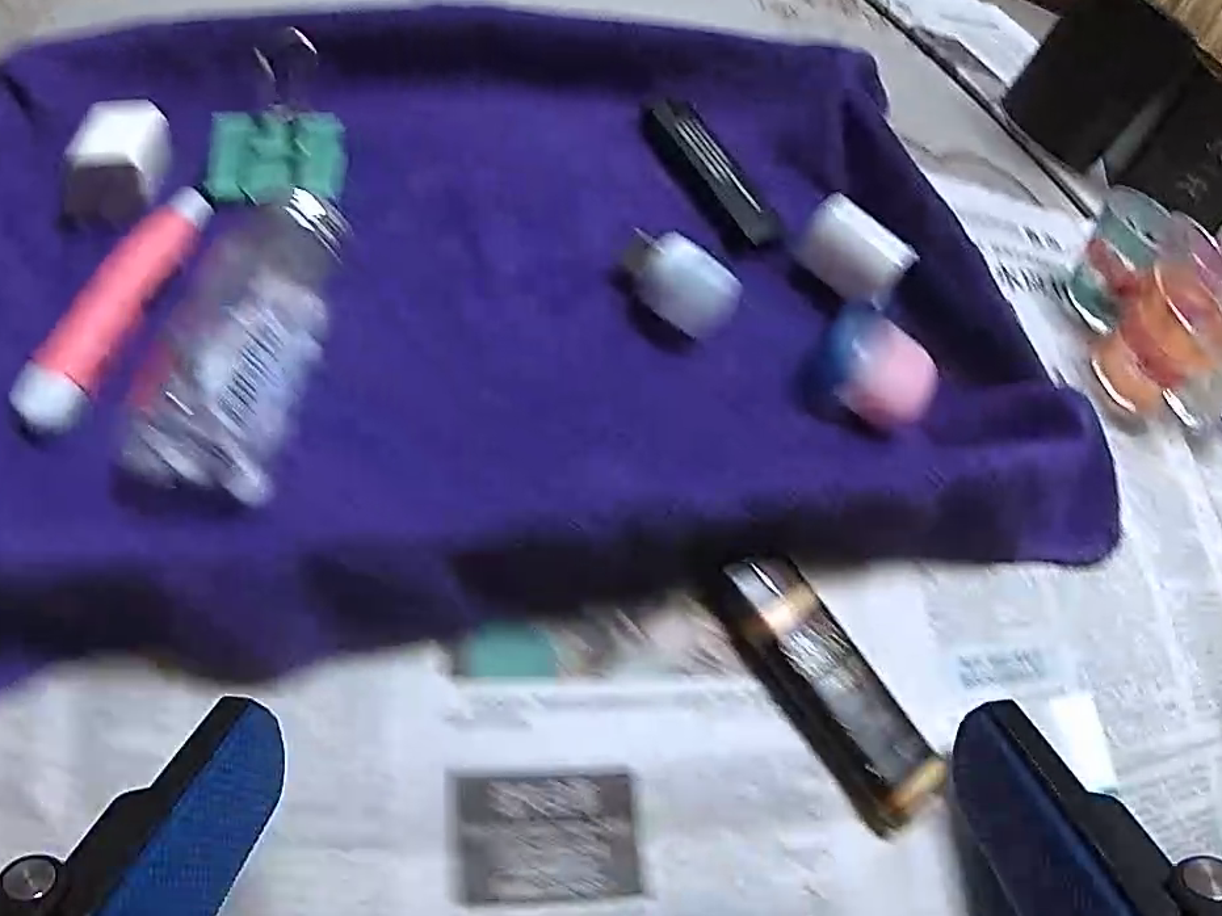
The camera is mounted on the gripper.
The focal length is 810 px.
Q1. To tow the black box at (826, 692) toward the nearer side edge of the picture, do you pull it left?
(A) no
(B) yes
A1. A

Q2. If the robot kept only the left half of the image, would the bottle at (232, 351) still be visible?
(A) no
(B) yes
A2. B

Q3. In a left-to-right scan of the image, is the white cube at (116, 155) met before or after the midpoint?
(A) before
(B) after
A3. A

